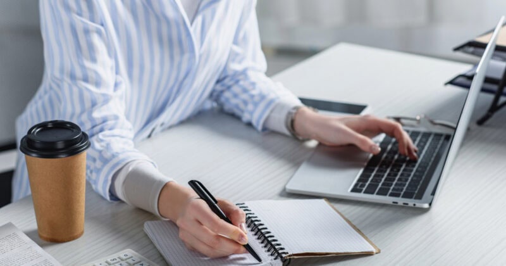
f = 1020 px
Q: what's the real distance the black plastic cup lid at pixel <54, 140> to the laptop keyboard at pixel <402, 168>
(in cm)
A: I'd say 55.1 cm.
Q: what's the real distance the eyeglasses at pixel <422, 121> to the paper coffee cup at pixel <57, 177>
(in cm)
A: I'd say 68.1 cm.
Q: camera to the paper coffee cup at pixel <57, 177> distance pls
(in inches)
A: Somewhere near 51.2 in.
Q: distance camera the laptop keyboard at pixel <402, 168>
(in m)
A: About 1.554 m.
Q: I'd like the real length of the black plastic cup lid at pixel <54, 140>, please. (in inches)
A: It's 3.4 in long.
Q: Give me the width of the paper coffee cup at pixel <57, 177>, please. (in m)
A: 0.072 m
